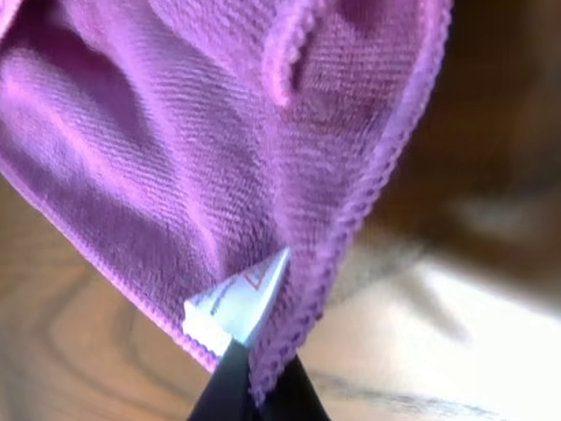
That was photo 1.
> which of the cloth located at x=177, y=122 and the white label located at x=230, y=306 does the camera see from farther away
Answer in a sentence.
Of the cloth located at x=177, y=122 and the white label located at x=230, y=306, the more distant from the viewpoint is the cloth.
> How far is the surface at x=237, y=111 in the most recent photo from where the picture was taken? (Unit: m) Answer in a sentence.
From where the picture was taken, the surface at x=237, y=111 in the most recent photo is about 0.128 meters away.
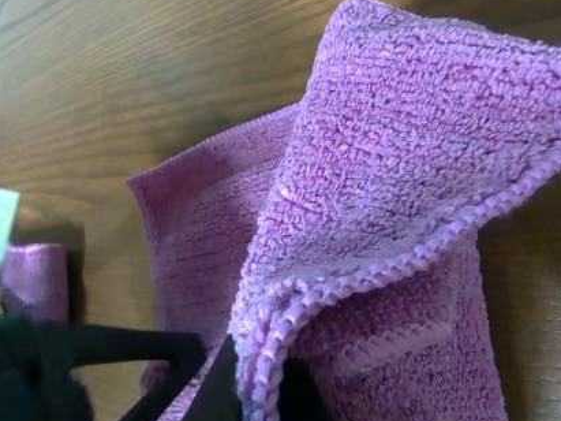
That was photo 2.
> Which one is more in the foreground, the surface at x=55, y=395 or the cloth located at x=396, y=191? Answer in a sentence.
Weighing the surface at x=55, y=395 against the cloth located at x=396, y=191 for camera distance, the nearer is the cloth located at x=396, y=191.
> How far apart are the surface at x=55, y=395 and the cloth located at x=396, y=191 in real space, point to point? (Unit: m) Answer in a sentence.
The distance separating the surface at x=55, y=395 and the cloth located at x=396, y=191 is roughly 0.134 meters.
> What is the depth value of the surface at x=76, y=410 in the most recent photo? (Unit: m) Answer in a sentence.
The surface at x=76, y=410 in the most recent photo appears at a camera distance of 0.157 meters.
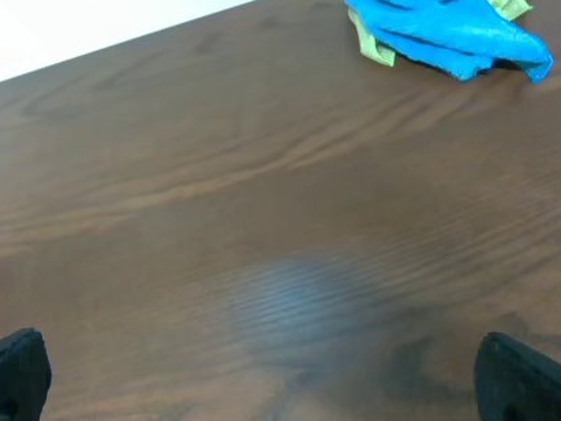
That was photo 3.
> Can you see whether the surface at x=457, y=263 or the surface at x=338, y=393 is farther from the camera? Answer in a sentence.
In this photo, of the surface at x=457, y=263 and the surface at x=338, y=393, the more distant one is the surface at x=457, y=263.
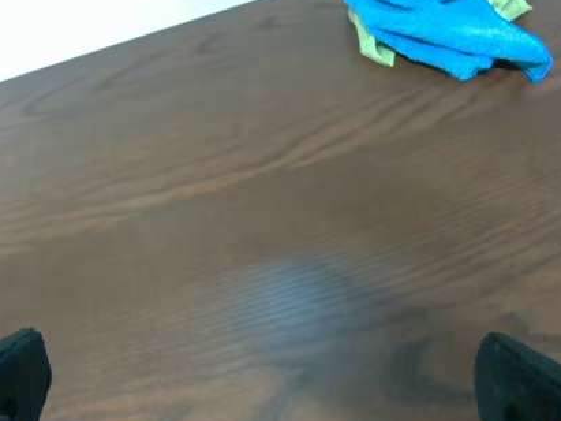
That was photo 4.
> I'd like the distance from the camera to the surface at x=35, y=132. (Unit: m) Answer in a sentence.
Looking through the camera, the surface at x=35, y=132 is about 0.519 meters away.
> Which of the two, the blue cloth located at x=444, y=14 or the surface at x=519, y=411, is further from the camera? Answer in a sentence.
Between the blue cloth located at x=444, y=14 and the surface at x=519, y=411, the greater distance from the camera belongs to the blue cloth located at x=444, y=14.
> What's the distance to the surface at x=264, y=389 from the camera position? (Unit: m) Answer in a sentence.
The distance between the lens and the surface at x=264, y=389 is 0.284 meters.
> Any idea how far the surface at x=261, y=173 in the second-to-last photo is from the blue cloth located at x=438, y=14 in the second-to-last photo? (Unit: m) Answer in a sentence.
A string stretched from the surface at x=261, y=173 in the second-to-last photo to the blue cloth located at x=438, y=14 in the second-to-last photo would measure 0.233 meters.
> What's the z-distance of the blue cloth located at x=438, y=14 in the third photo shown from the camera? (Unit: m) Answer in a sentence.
Relative to the camera, the blue cloth located at x=438, y=14 in the third photo shown sits at a depth of 0.434 meters.
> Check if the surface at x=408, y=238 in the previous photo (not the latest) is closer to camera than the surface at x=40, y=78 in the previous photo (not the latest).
Yes
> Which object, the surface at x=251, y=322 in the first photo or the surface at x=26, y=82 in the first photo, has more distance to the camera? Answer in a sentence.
Of the surface at x=251, y=322 in the first photo and the surface at x=26, y=82 in the first photo, the one sitting further away is the surface at x=26, y=82 in the first photo.
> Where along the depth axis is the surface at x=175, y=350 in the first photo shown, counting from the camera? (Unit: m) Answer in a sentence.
In camera coordinates, the surface at x=175, y=350 in the first photo shown has a depth of 0.183 meters.
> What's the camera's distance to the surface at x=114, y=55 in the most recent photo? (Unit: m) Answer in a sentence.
The camera's distance to the surface at x=114, y=55 in the most recent photo comes out to 0.610 meters.
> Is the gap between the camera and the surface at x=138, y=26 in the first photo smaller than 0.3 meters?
Yes
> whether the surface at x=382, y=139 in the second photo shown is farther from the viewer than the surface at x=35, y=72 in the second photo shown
No
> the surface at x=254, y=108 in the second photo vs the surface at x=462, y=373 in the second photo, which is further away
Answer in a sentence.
Of the surface at x=254, y=108 in the second photo and the surface at x=462, y=373 in the second photo, the one sitting further away is the surface at x=254, y=108 in the second photo.
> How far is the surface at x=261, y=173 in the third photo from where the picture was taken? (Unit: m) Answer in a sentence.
The surface at x=261, y=173 in the third photo has a depth from the camera of 0.407 meters.
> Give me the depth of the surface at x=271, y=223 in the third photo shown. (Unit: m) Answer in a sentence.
From where the picture was taken, the surface at x=271, y=223 in the third photo shown is about 0.368 meters away.
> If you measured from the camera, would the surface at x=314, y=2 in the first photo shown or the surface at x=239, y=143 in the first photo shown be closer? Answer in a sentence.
For the surface at x=314, y=2 in the first photo shown versus the surface at x=239, y=143 in the first photo shown, closer to the camera is the surface at x=314, y=2 in the first photo shown.
